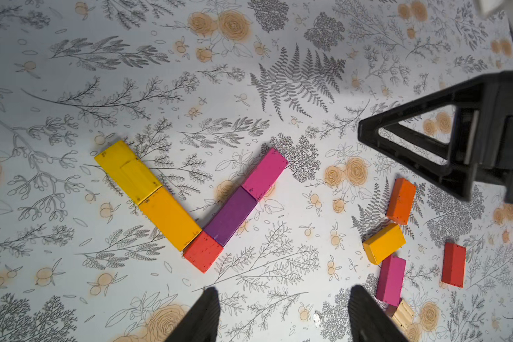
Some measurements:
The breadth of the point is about 31 mm.
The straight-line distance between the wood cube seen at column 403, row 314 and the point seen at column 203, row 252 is 284 mm.
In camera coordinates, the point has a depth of 240 mm.
